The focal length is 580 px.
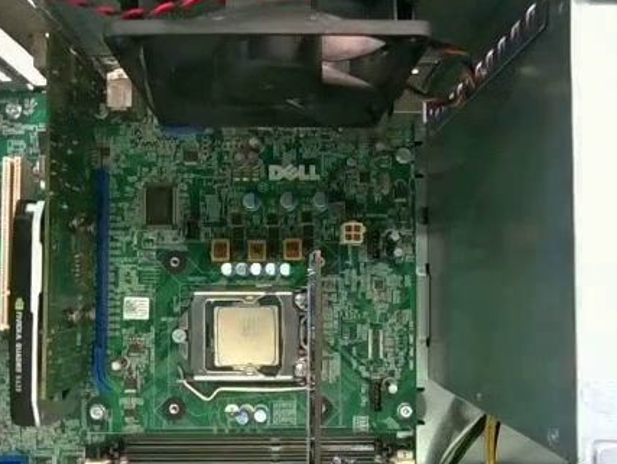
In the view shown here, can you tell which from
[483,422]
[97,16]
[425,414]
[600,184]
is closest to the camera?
[600,184]

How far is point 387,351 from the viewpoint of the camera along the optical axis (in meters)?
0.297

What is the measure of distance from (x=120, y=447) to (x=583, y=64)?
25.2 cm

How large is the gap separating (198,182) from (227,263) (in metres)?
0.046

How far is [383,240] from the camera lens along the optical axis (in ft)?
0.989

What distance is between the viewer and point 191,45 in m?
0.184

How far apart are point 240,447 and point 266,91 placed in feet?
0.580

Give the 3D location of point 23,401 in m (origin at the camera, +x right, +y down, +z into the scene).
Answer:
(-0.112, 0.066, 0.215)

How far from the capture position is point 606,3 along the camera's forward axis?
168mm

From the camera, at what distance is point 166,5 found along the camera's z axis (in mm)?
155

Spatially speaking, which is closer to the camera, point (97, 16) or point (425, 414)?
point (97, 16)

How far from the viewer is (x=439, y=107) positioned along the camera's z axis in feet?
0.957

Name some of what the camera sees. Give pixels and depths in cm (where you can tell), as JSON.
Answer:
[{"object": "processor socket", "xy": [246, 337], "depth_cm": 28.7}, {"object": "fan", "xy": [255, 39]}, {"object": "ram", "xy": [314, 366]}]

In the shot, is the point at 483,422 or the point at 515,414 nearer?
the point at 515,414

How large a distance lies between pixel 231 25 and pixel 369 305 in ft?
0.582

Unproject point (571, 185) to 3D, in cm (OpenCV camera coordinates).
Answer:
(7.4, -1.3, 16.5)

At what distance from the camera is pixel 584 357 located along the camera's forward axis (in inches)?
6.24

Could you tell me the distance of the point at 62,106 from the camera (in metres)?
0.238
